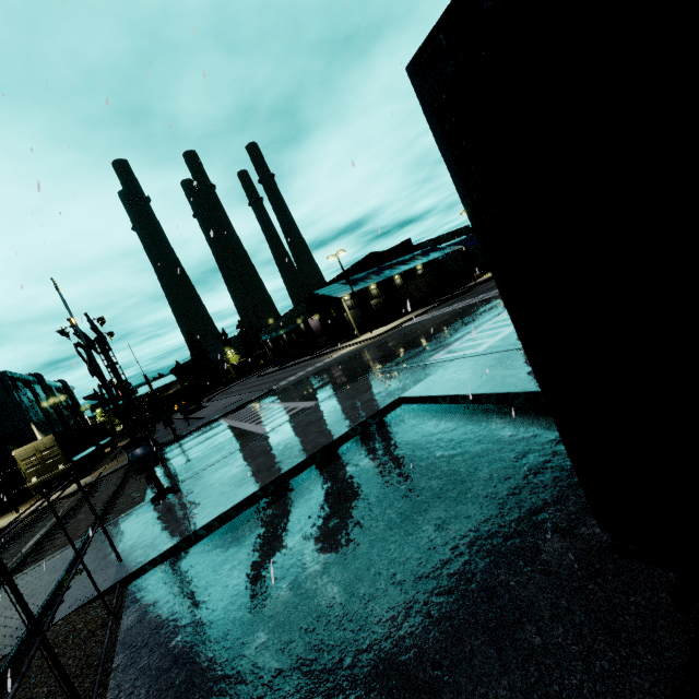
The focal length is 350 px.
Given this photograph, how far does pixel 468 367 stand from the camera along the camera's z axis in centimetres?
946

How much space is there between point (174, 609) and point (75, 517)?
13.5 m

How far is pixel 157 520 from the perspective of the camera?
8648 mm

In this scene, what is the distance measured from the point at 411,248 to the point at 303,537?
55703 mm

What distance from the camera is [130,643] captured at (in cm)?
461

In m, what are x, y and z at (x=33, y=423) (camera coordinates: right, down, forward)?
(-45.32, 10.57, 50.09)

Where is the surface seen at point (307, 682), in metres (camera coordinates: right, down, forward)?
(-0.40, 3.14, 3.30)

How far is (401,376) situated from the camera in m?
12.1

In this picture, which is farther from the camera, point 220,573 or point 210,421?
point 210,421

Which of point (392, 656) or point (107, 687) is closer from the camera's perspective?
point (392, 656)

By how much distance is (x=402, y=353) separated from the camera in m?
18.5

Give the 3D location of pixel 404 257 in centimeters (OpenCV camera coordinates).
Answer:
(875, -1465, 5547)

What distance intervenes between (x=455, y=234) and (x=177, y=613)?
80274 mm

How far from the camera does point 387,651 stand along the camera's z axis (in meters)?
3.29

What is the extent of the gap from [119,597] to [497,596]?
6204 mm

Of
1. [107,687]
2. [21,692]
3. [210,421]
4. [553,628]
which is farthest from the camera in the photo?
[210,421]

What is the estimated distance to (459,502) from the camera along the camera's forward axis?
4.91 m

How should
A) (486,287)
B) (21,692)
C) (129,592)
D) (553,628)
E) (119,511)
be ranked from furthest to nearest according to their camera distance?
(486,287)
(119,511)
(129,592)
(21,692)
(553,628)

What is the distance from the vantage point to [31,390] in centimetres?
5553

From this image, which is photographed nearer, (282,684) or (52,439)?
(282,684)

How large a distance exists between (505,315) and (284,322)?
48.0 metres

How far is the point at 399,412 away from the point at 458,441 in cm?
335

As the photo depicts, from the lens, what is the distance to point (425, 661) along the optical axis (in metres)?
3.05
